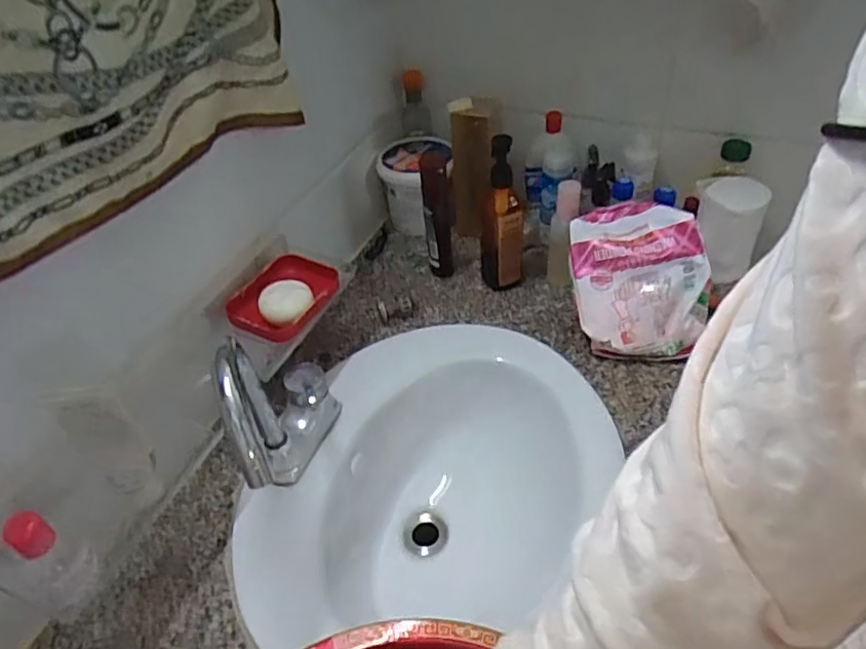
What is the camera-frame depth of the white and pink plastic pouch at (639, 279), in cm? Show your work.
Edge pixels: (639, 200), (639, 357)
Real size across the view ≈ 21.0 cm
Apparent size = 357 - 200 = 157 px
Focal length ≈ 620 px
Depth = focal length · real size / apparent size = 620 · 21.0 / 157 = 82.9 cm
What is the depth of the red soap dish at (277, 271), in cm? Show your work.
Edge pixels: (246, 331), (324, 263)
Real size across the view ≈ 12.9 cm
Apparent size = √((324 - 246)² + (331 - 263)²) = 103 px
Depth = focal length · real size / apparent size = 620 · 12.9 / 103 = 77.7 cm
